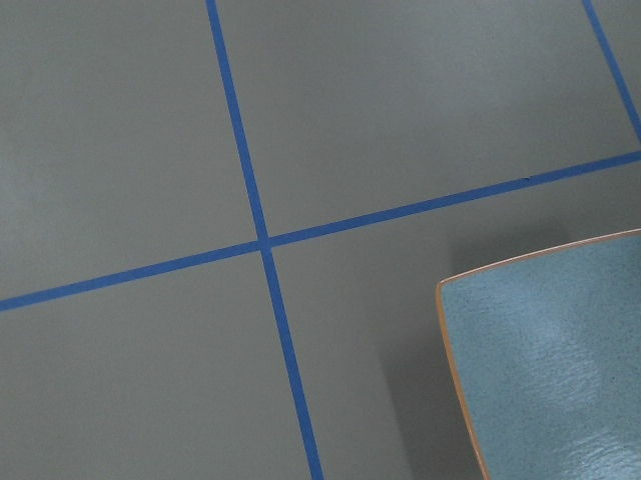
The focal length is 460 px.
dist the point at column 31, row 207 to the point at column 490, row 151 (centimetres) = 45
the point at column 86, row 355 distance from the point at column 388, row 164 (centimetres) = 33
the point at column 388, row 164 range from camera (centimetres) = 47
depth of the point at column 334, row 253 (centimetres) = 44
